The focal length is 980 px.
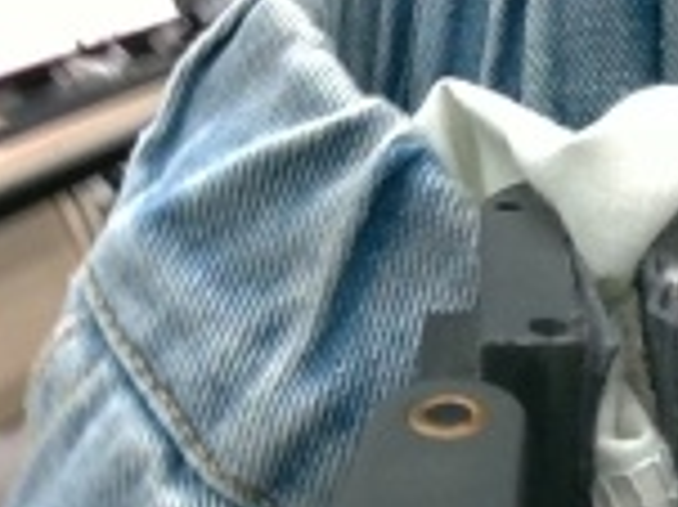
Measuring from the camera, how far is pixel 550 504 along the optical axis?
0.08 meters

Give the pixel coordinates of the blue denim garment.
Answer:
[280, 262]

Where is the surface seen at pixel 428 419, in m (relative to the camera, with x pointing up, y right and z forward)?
(-0.012, 0.007, 0.074)

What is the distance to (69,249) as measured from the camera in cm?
185.2

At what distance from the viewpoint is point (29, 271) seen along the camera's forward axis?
1812mm

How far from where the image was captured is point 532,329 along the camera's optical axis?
8.4cm

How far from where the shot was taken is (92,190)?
184.5 cm

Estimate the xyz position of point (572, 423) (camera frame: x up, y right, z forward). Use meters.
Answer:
(-0.015, 0.020, 0.082)

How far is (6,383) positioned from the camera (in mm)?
1819

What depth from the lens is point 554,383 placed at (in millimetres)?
82

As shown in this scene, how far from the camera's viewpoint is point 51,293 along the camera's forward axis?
1.84m
